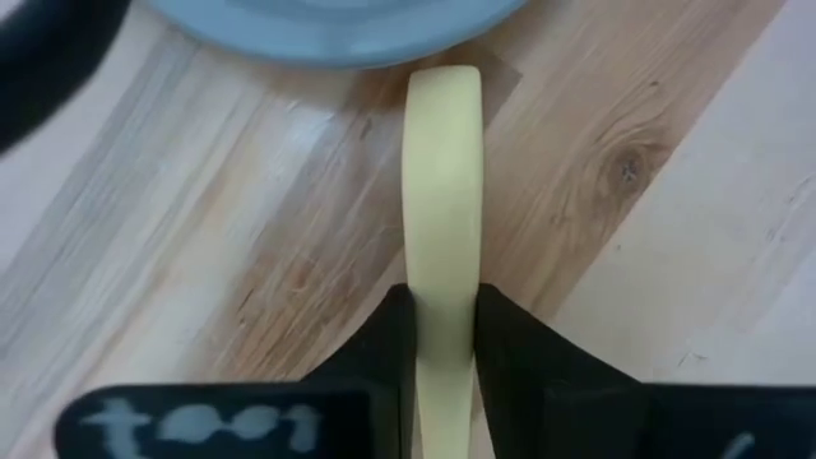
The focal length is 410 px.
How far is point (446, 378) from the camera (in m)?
0.103
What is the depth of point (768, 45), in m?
0.109
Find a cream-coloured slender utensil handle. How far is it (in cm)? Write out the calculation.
Pixel: (443, 158)
Opposite edges: (407, 262), (478, 262)
Size in pixels = 478 - 407 = 71 px
Actual size ≈ 1.7 cm
Distance from the camera = focal length · actual size / size in pixels = 410 · 1.7 / 71 = 9.8 cm
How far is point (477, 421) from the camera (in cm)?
11.1
